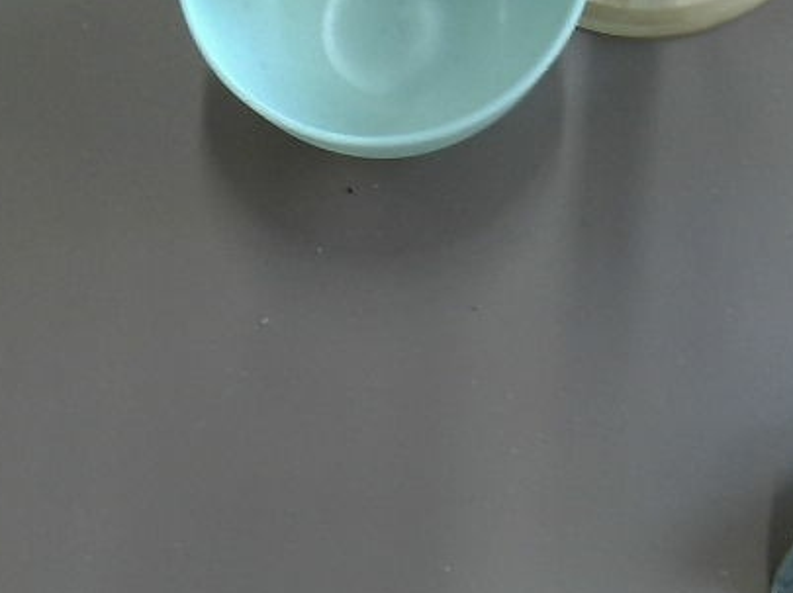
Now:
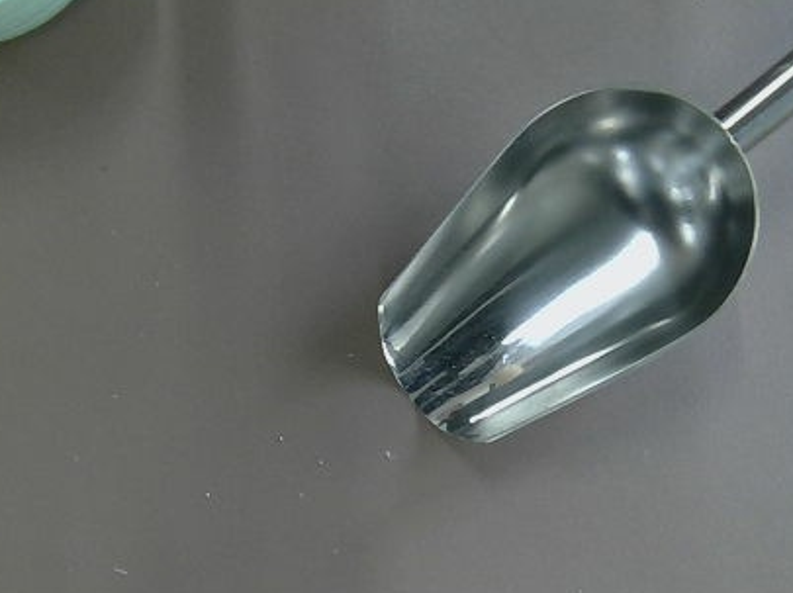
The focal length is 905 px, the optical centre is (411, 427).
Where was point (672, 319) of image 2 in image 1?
out of view
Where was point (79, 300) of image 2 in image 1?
[422, 452]
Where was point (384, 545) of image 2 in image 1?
out of view
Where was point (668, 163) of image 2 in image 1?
out of view
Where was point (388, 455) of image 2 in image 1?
out of view
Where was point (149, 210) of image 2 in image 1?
[518, 365]
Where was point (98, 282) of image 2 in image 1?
[447, 436]
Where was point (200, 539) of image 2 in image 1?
out of view
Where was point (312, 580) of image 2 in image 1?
out of view
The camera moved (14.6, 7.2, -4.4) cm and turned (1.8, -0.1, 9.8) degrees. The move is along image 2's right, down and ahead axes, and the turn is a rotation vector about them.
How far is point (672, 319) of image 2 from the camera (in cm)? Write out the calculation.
Match in image 1: out of view, so can't triangulate
Estimated depth ≈ 33.0 cm
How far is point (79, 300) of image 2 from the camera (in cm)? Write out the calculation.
Match in image 1: (422, 452)
Lens distortion: small
Corrected for the turn = (422, 452) rotated by (-1.8, 0.1, -9.8) degrees = (430, 478)
Parallax in x = 430 − 79 = 351 px
Pixels from centre = 430 − 411 = 19 px
Depth = (focal length × move right − pixels from centre × move ahead) ÷ parallax = (905 × 14.6 − 19 × (-4.4)) ÷ 351 = (13213 − (-83.6)) ÷ 351 = 13296.6 ÷ 351 = 37.9 cm
